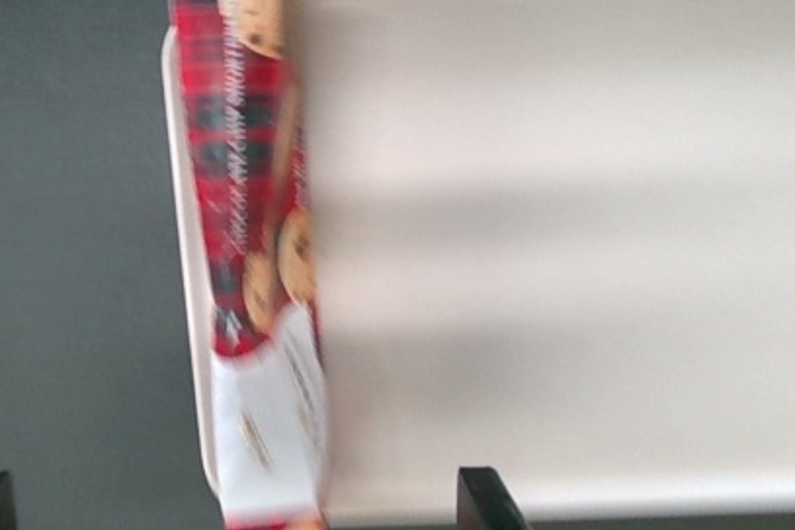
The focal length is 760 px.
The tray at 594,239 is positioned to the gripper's right.
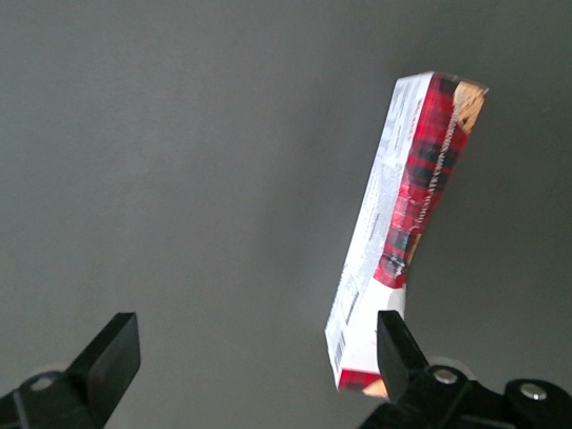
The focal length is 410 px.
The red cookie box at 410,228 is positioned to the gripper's right.
